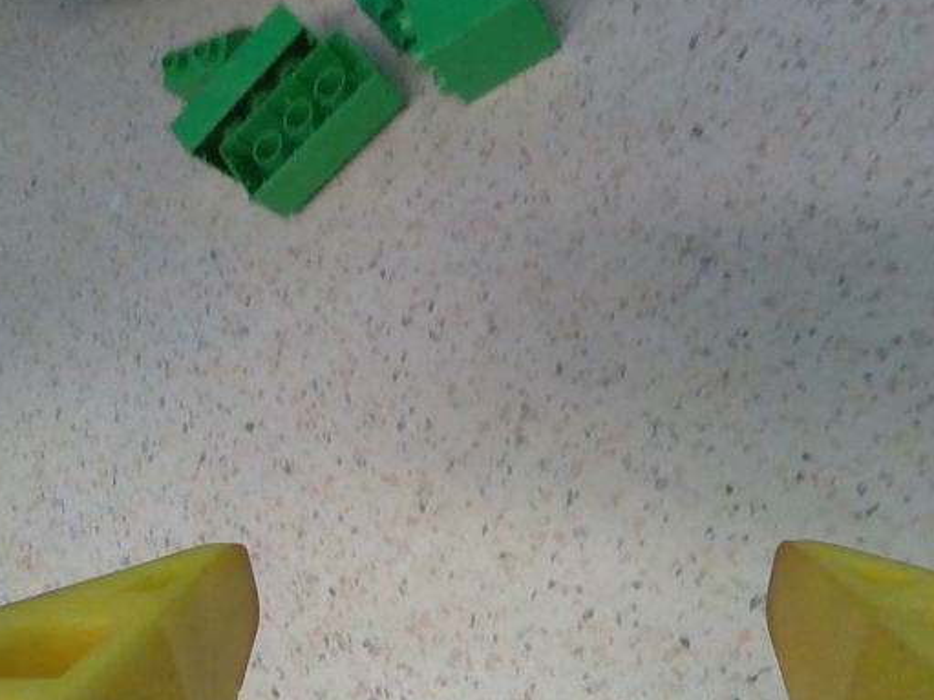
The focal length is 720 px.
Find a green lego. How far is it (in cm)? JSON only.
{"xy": [191, 66], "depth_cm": 27.7}
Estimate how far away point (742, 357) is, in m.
0.195
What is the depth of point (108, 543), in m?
0.267
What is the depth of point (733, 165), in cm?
21.0
